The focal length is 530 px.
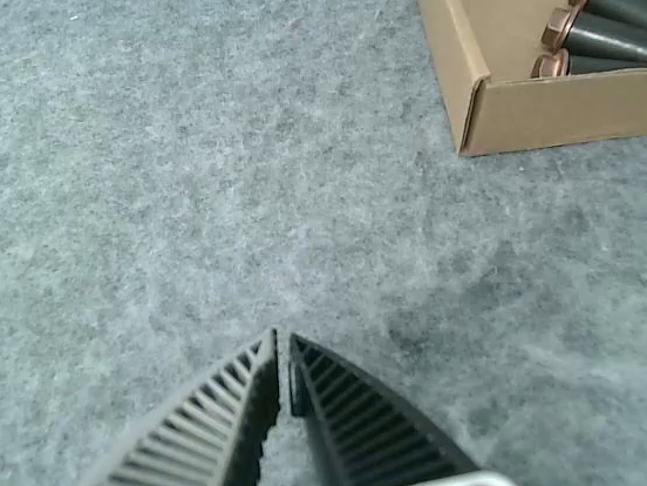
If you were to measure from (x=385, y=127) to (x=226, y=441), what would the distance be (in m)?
0.141

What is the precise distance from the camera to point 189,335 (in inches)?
6.95

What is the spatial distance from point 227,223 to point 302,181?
31 mm

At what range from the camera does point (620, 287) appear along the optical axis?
0.545ft

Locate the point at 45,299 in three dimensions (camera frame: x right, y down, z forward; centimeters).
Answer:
(-9.8, 2.0, 18.8)

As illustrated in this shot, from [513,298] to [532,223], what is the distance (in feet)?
0.093

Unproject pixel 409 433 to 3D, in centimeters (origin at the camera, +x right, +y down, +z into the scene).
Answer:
(1.5, 3.3, 9.0)

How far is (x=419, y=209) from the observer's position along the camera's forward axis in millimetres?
185

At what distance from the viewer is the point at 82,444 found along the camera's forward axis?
6.51 inches

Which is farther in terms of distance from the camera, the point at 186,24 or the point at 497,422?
the point at 186,24

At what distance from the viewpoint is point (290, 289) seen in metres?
0.179

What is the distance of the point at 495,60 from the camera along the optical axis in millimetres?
217

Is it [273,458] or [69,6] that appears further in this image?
[69,6]

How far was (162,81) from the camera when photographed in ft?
0.732

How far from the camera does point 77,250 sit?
19.5 cm

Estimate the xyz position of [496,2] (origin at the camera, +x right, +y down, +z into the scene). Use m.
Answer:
(0.074, -0.103, 0.229)

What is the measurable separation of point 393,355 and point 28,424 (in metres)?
0.119

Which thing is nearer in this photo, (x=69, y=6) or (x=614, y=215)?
(x=614, y=215)

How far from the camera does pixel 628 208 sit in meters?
0.177

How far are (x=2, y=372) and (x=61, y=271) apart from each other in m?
0.038

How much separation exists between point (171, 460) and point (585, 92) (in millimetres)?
168
